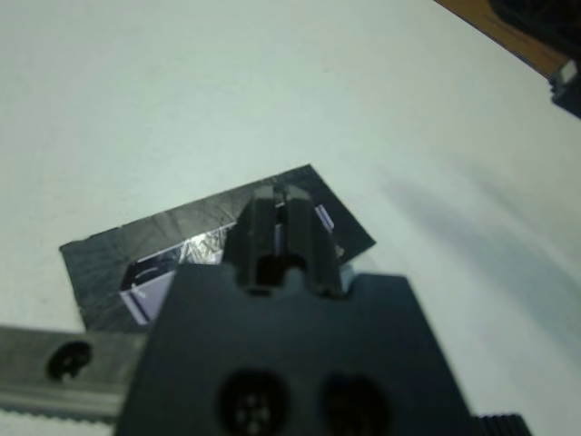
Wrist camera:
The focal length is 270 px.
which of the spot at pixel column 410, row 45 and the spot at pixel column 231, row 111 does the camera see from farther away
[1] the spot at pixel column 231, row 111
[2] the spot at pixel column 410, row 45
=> 2
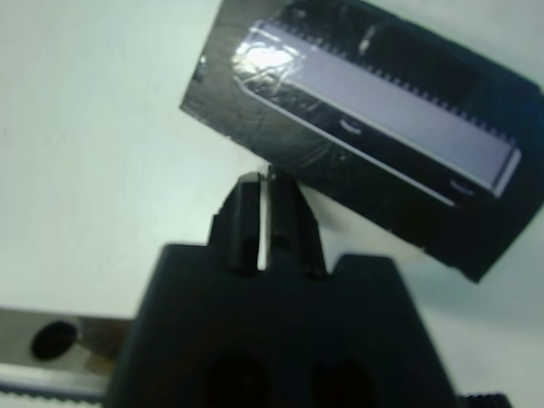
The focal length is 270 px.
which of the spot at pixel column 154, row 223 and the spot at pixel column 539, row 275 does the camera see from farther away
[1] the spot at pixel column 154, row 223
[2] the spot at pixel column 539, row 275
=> 1
